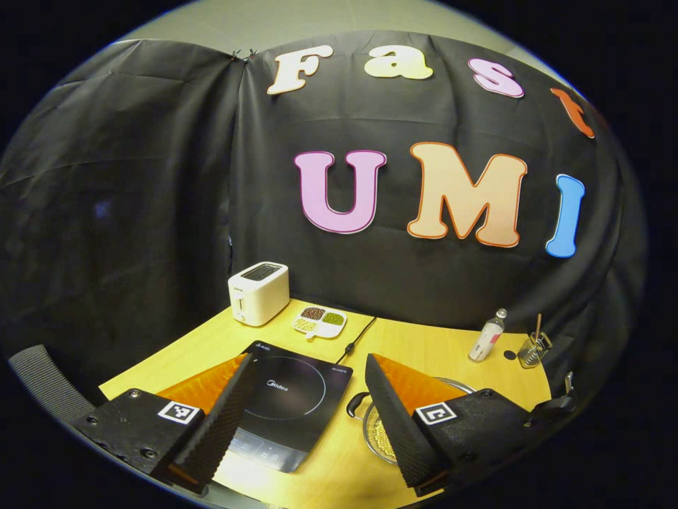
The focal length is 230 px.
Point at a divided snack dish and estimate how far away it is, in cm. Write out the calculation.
Location: (320, 322)
Edge pixels: (295, 317), (343, 329)
Span in pixels = √((343 − 295)² + (329 − 317)²) = 49 px
True span ≈ 15.8 cm
Distance from the camera = focal length × true span ÷ span in pixels = 230 × 15.8 ÷ 49 = 74.2 cm
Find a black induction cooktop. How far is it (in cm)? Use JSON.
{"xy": [294, 396], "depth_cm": 36.3}
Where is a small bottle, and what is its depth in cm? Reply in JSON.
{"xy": [488, 336], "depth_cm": 42.0}
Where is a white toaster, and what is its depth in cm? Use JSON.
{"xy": [258, 292], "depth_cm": 63.1}
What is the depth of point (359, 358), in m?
0.54
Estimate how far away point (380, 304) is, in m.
0.71
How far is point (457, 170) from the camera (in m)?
0.47
